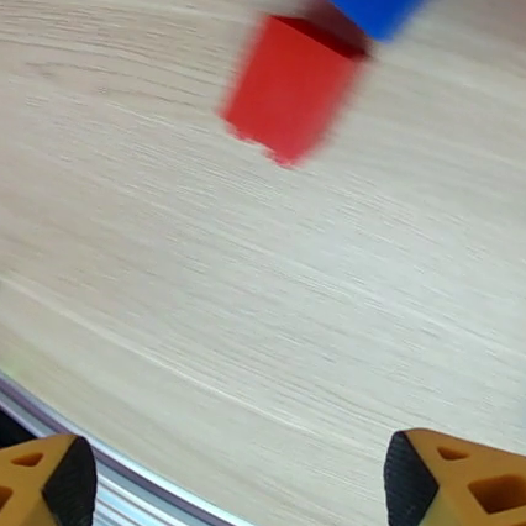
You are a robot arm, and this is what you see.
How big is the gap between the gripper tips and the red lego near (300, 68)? approximately 11.2 cm
